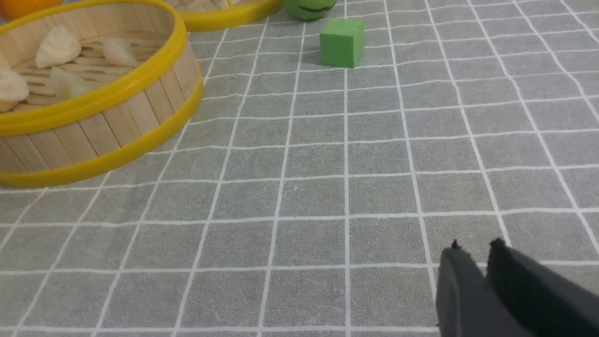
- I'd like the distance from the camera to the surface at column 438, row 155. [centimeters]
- 33.7 centimeters
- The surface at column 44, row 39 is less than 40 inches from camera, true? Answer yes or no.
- yes
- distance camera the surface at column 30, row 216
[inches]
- 13.0 inches
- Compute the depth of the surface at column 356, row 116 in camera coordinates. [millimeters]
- 383 millimeters
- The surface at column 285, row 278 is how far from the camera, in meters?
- 0.268 meters
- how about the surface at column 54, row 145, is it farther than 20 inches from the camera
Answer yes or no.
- no
